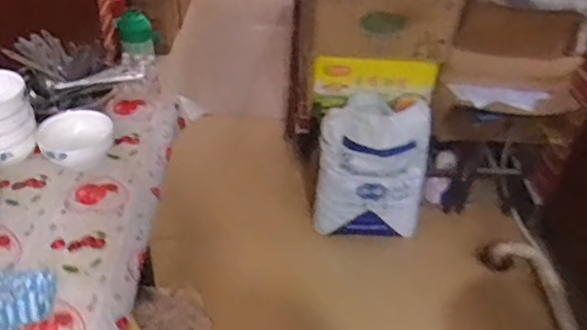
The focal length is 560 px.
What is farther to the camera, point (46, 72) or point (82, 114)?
point (46, 72)

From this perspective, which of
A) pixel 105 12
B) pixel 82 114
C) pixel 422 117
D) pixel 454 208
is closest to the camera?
pixel 82 114

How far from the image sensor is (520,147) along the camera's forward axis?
6.569 ft

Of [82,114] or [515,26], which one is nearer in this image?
[82,114]

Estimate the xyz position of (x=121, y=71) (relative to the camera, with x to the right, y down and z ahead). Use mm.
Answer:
(-405, -221, 1317)

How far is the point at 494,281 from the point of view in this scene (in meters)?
1.924

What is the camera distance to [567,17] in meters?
1.602

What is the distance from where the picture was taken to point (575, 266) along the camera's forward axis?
2002 mm

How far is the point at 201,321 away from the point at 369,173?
72.7 cm

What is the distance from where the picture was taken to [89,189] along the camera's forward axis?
107.4 cm

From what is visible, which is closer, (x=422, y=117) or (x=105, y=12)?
(x=422, y=117)

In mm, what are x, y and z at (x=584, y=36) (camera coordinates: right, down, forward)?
(860, -380, 1655)

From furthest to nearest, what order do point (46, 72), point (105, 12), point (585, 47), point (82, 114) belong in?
point (105, 12), point (585, 47), point (46, 72), point (82, 114)

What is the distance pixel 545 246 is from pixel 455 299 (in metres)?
0.432

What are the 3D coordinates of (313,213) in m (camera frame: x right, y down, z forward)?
(0.077, 0.185, 2.158)

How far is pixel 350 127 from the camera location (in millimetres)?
1798

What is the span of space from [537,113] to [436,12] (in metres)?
0.470

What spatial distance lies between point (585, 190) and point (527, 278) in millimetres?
355

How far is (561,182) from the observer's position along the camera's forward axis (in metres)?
1.934

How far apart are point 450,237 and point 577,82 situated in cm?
67.9

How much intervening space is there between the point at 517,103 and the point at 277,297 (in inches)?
39.83

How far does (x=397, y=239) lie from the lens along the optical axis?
81.40 inches

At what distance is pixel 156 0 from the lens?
273.9 cm
